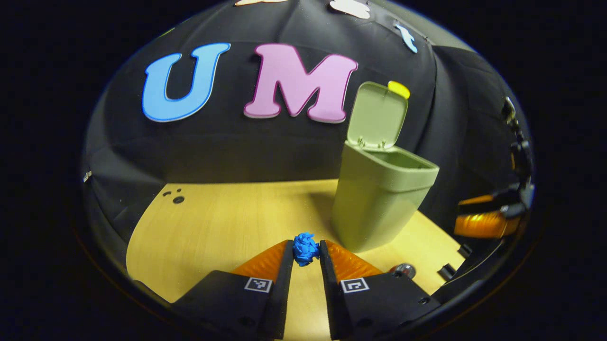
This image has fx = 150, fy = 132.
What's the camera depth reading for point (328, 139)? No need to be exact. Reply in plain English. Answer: Looks like 54 cm.
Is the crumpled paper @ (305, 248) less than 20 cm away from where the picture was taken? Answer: yes
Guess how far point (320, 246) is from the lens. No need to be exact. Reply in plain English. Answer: Its depth is about 13 cm.
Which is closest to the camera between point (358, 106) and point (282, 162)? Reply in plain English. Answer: Point (358, 106) is the nearer one.
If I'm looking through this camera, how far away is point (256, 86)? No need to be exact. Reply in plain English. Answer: About 35 cm.
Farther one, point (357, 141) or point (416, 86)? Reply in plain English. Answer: Point (416, 86) is deeper.
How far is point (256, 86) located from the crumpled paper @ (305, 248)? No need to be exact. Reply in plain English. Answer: Around 45 cm.
